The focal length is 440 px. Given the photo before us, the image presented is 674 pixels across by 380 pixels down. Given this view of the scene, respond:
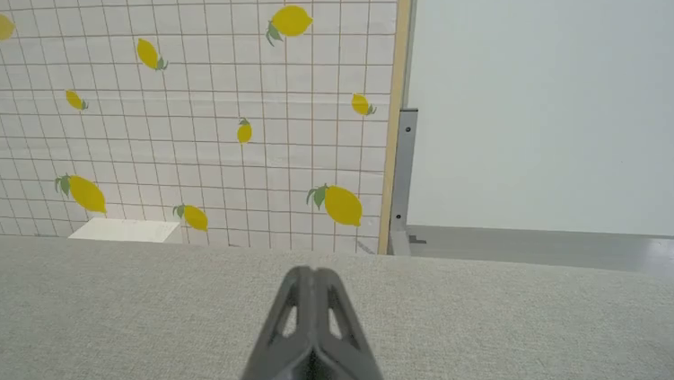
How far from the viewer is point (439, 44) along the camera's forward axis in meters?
0.990

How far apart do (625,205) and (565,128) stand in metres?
0.246

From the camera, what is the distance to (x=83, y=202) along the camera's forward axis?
99.2 cm

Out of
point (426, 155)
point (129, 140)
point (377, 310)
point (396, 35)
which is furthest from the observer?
point (426, 155)

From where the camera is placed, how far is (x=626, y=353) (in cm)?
32.0

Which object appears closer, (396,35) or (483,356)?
(483,356)

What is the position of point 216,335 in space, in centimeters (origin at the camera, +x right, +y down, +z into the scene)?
(-8.7, 10.6, 30.8)

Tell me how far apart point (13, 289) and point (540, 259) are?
111.7cm

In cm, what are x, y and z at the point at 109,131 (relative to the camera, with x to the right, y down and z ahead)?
(-48.8, -12.6, 92.6)

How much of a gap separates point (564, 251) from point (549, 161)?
9.74 inches

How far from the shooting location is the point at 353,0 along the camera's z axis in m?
0.813

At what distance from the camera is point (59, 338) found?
0.968 feet

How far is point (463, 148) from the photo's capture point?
1.067 metres

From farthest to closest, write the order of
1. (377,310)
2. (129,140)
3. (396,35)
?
(129,140)
(396,35)
(377,310)

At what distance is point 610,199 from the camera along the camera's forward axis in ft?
3.568

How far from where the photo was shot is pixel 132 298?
0.349 meters

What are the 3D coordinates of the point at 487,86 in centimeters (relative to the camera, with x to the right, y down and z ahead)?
(32.2, -21.8, 101.3)

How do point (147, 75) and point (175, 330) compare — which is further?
point (147, 75)

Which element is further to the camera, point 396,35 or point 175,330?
point 396,35

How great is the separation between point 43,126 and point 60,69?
0.139 metres

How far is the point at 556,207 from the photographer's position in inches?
43.42

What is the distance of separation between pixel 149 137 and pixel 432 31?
0.633 meters

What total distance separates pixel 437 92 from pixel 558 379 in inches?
32.06
